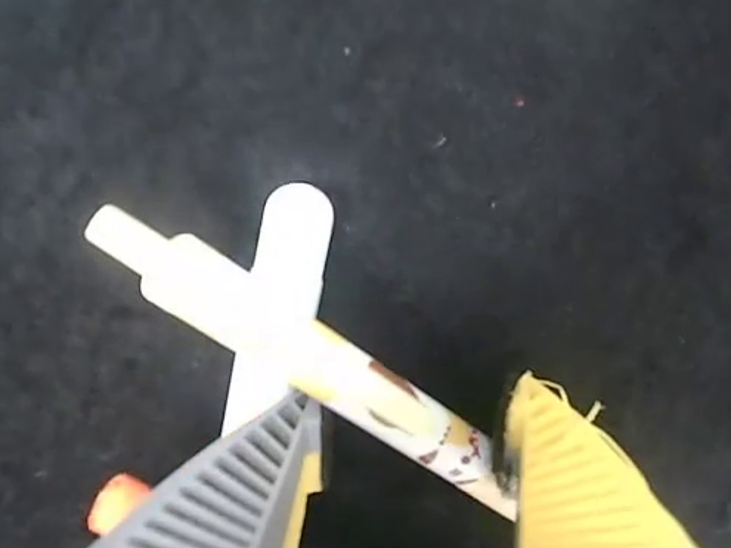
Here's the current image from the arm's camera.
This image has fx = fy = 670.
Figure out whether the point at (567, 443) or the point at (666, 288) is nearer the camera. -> point at (567, 443)
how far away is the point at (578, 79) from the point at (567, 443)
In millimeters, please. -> 66
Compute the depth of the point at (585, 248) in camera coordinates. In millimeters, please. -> 137
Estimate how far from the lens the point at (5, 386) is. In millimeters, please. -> 132
